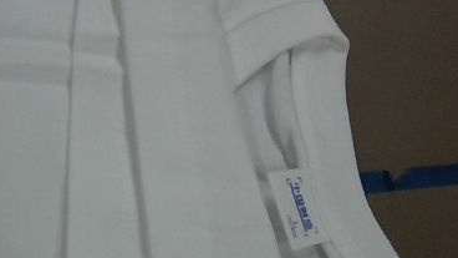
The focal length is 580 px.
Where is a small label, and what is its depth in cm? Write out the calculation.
Position in the image: (291, 186)
Endpoints: (286, 170), (308, 245)
Apparent size = √((308 - 286)² + (245 - 170)²) = 78 px
Actual size ≈ 3.1 cm
Distance from the camera = focal length · actual size / apparent size = 580 · 3.1 / 78 = 23.1 cm
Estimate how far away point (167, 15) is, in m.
0.241
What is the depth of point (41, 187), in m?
0.199
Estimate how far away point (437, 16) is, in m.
0.293
